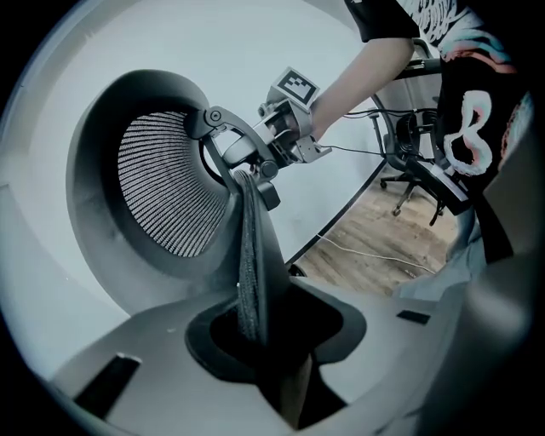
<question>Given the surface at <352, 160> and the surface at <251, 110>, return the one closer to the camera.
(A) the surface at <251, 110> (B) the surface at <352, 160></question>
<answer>A</answer>
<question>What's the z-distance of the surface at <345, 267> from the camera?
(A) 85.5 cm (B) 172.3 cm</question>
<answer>A</answer>
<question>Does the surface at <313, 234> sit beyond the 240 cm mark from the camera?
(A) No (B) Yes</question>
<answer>A</answer>
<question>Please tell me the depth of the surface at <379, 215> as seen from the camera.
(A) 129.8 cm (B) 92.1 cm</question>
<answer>B</answer>
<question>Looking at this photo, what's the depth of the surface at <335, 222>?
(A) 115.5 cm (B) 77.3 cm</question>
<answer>A</answer>
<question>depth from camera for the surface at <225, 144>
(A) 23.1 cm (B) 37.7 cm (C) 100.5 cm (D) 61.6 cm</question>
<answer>D</answer>
